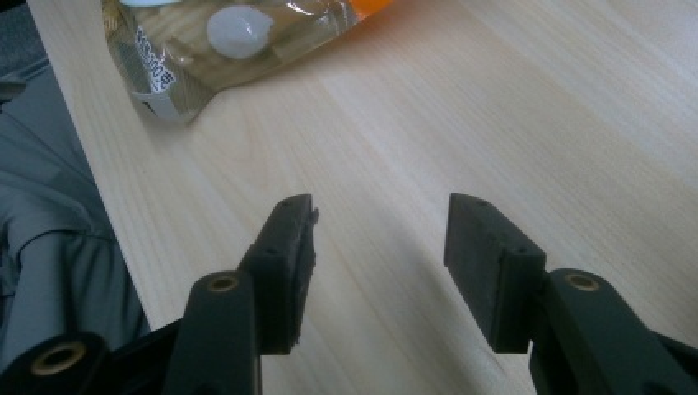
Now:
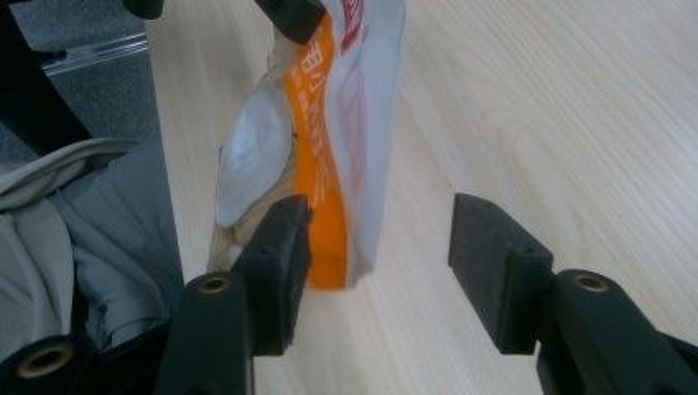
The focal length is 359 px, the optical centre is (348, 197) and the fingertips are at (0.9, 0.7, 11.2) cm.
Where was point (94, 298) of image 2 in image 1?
out of view
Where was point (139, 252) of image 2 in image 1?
[53, 181]
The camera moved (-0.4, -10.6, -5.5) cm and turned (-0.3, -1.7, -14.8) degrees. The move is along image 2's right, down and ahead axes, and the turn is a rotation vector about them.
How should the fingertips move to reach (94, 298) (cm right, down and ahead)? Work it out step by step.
Match in image 1: out of view, so can't triangulate
Estimated depth ≈ 25.3 cm
Right of the camera ≈ -18.1 cm
Down from the camera ≈ 7.2 cm
From the fingertips = (right, down, depth) − fingertips = (-18.1, 7.2, 25.3) − (0.9, 0.7, 11.2) = (-19.0, 6.5, 14.1) cm
Would closing now pinch that exact spot? no
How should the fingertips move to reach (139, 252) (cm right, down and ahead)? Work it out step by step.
Match in image 1: (53, 181)
Lens distortion: small
Corrected for the turn = (53, 181) rotated by (0.3, 1.7, 14.8) degrees = (84, 108)
Parallax in y = 108 − 252 = -144 px
Pixels from centre = 108 − 197 = -89 px
Depth = (focal length × move down − pixels from centre × move ahead) ÷ parallax = (359 × (-10.6) − (-89) × (-5.5)) ÷ (-144) = (-3805.4 − 489.5) ÷ (-144) = -4294.9 ÷ (-144) = 29.8 cm
Right of the camera ≈ -17.5 cm
Down from the camera ≈ 4.6 cm
From the fingertips = (right, down, depth) − fingertips = (-17.5, 4.6, 29.8) − (0.9, 0.7, 11.2) = (-18.4, 3.9, 18.6) cm
Would closing now pinch that exact spot? no
